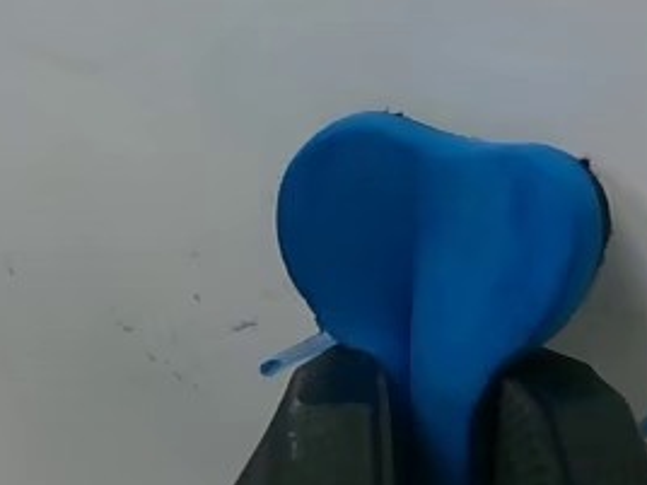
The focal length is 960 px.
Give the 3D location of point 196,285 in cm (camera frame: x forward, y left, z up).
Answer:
(13.0, 1.7, -0.6)

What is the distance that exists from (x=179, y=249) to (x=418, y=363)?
4.9 cm

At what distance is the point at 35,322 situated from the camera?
0.14 metres

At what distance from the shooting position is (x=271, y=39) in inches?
4.45

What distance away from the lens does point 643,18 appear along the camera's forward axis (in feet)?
0.32

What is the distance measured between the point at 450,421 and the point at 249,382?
0.05 metres

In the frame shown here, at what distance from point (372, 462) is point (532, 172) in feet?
0.10

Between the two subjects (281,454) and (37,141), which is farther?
(37,141)

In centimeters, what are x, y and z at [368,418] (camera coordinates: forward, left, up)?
(7.9, -0.4, -1.5)

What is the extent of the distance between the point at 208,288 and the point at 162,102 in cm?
2.6

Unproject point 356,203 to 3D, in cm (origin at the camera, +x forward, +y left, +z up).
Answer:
(9.2, -0.3, 0.4)

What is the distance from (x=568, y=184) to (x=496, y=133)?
0.02 metres

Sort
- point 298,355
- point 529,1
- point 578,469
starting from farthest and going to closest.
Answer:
1. point 298,355
2. point 529,1
3. point 578,469

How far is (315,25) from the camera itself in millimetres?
110

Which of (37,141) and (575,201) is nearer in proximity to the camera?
(575,201)

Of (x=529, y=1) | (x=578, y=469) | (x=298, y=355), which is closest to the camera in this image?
(x=578, y=469)

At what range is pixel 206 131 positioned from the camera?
121mm

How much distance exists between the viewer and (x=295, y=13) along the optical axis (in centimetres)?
11.1

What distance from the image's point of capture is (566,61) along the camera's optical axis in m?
0.10

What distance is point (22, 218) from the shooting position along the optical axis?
0.14 meters

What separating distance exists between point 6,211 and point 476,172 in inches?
3.04

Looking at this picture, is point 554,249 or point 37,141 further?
point 37,141

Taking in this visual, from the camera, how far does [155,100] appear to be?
12.2 cm
